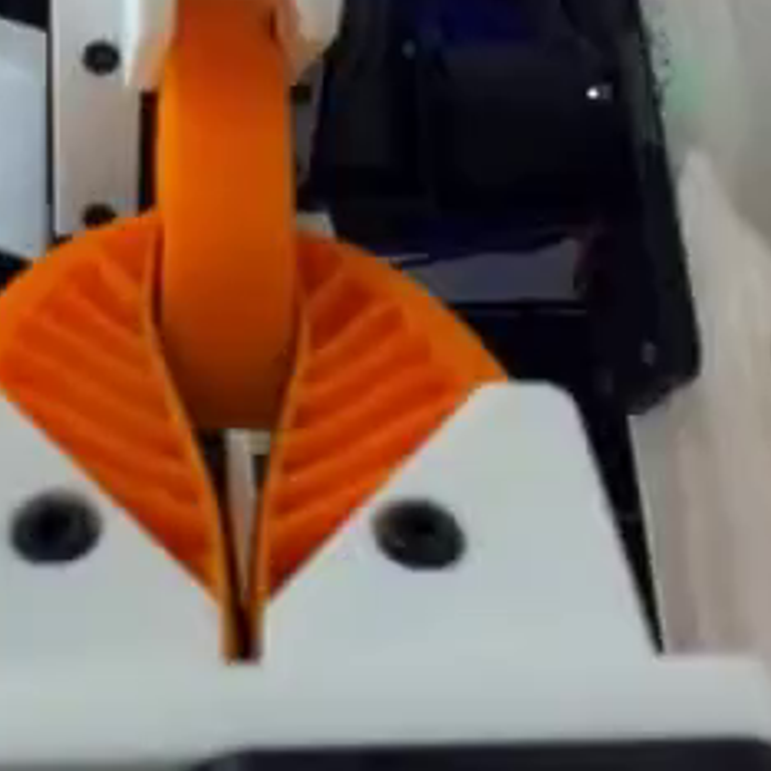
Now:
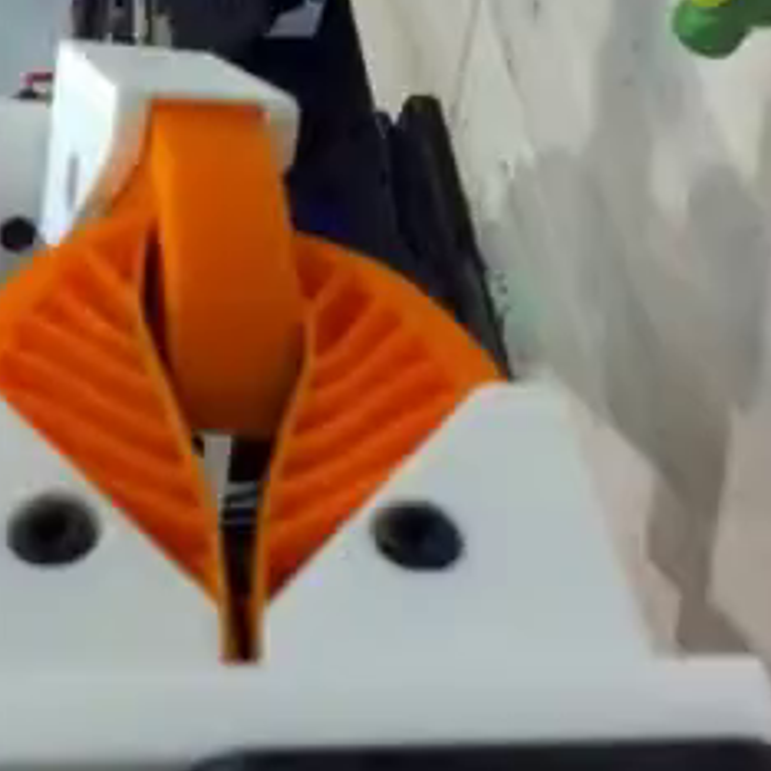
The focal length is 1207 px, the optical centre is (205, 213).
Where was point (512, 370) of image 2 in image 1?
[666, 152]
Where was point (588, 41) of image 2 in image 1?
out of view
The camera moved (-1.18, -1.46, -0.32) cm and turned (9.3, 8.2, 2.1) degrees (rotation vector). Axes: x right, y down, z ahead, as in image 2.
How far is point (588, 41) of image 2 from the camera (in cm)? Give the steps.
In image 1: out of view, so can't triangulate
Depth ≈ 34.5 cm
